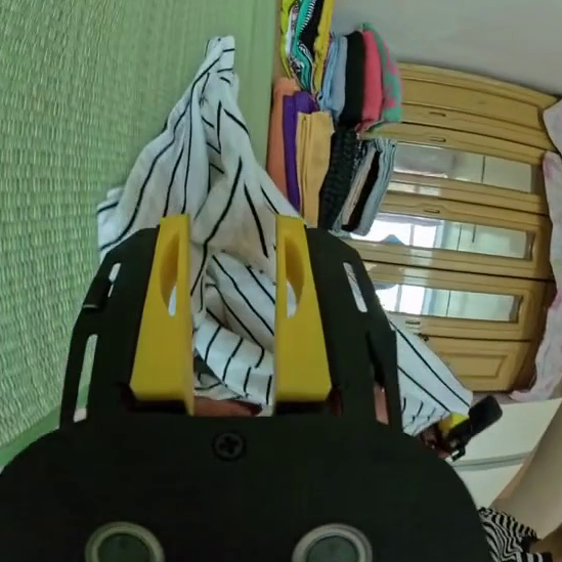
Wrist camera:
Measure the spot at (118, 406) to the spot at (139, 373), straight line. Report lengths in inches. 0.4 inches
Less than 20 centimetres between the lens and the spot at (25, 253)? Yes
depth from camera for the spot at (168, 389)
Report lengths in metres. 0.064 metres
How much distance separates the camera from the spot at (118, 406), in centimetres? 5.8 centimetres
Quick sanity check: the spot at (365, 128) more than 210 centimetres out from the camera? No
